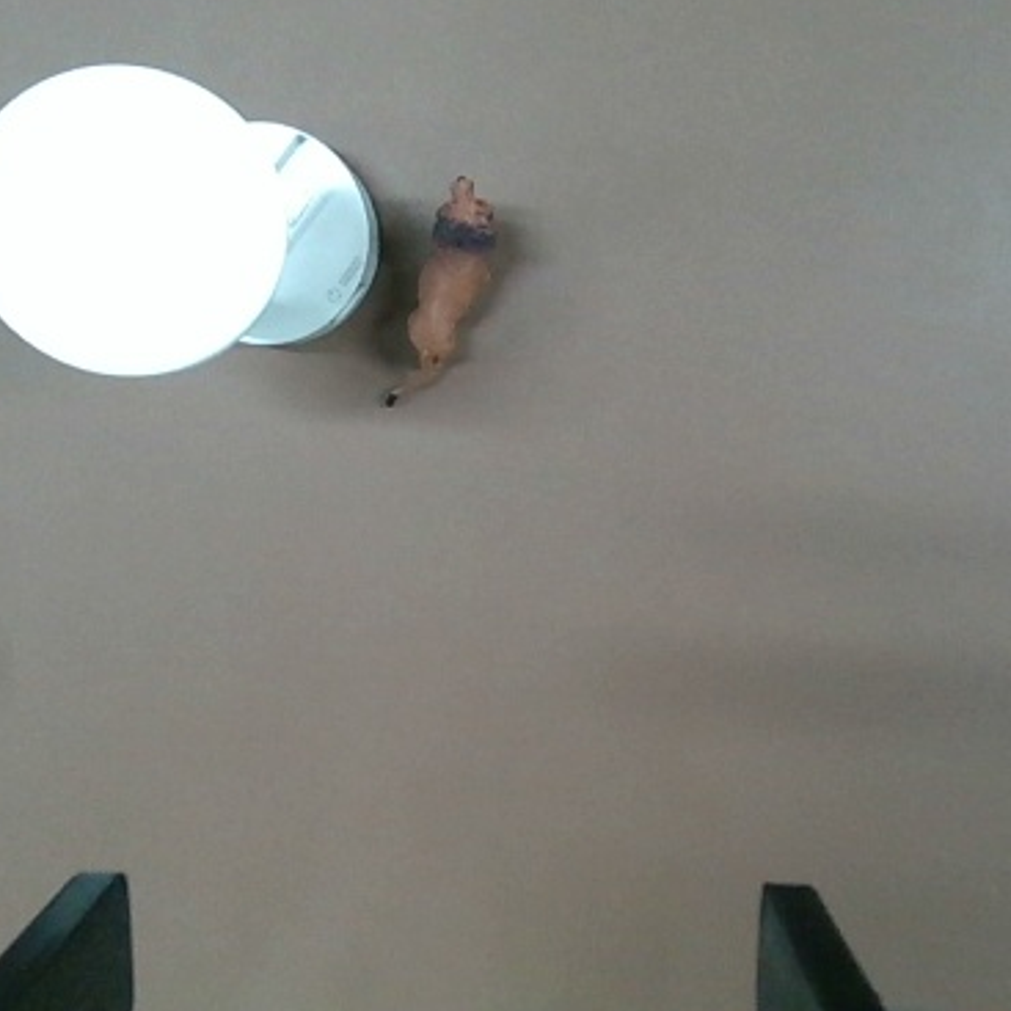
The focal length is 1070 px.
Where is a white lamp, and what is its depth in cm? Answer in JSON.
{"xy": [147, 232], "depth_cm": 39.4}
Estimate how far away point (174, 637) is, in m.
0.654
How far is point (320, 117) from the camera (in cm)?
59.7
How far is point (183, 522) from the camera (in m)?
0.640
